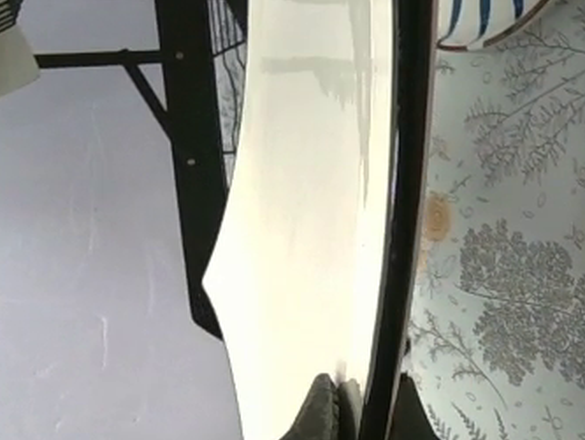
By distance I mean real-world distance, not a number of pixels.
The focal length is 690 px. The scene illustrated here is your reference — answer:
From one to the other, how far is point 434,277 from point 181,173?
0.319 metres

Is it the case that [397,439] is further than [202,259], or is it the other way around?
[202,259]

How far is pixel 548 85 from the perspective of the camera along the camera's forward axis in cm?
31.9

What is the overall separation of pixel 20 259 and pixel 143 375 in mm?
181

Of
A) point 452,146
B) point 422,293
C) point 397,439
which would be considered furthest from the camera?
point 422,293

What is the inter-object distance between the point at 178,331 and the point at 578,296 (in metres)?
0.575

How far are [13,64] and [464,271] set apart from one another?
0.343 meters

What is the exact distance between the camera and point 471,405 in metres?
0.400

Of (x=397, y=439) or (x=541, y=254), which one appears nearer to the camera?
(x=397, y=439)

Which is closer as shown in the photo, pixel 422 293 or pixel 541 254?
pixel 541 254

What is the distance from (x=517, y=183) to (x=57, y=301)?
569 millimetres

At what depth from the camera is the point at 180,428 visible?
807 millimetres

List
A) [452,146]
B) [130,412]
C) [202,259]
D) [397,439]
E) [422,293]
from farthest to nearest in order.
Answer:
[130,412], [202,259], [422,293], [452,146], [397,439]

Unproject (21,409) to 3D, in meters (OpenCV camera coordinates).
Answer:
(-0.286, 0.201, 0.747)

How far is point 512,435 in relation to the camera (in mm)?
368

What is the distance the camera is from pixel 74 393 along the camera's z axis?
768 mm

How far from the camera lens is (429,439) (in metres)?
0.099

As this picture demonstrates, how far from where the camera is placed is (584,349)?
12.30 inches

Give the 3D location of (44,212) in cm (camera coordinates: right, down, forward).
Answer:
(-26.1, -0.6, 76.9)

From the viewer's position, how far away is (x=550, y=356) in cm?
33.3

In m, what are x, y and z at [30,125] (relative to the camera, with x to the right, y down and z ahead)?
(-0.271, -0.096, 0.769)

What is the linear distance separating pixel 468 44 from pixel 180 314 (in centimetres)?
55.7

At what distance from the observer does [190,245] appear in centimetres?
67.1
